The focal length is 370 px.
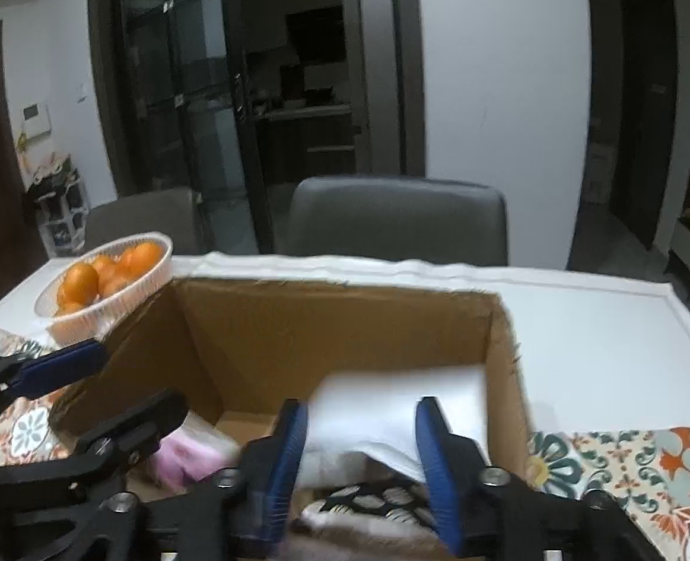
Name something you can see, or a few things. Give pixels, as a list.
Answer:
- white knitted cloth (401, 408)

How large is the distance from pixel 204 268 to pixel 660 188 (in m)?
2.852

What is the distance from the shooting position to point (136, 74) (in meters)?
1.421

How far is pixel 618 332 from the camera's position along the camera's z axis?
1.196 ft

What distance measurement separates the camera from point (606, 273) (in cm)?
180.1

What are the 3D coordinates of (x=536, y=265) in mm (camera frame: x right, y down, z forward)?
(757, -71, 1318)

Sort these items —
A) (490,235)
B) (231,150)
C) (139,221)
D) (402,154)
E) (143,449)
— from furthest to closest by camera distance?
(231,150)
(402,154)
(139,221)
(490,235)
(143,449)

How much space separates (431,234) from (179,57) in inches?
60.54

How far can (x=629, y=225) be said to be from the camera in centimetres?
236.2

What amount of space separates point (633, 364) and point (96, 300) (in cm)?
74.9

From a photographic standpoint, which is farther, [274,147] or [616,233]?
[274,147]

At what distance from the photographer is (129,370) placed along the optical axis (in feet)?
0.685

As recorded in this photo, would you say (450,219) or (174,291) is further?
(450,219)

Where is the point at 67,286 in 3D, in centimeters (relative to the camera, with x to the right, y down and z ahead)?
(-43.3, -0.1, 45.1)

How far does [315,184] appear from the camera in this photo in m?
0.618

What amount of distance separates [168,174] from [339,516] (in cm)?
193.8

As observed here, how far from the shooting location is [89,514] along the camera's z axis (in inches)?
2.47

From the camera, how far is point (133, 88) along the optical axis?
57.56 inches
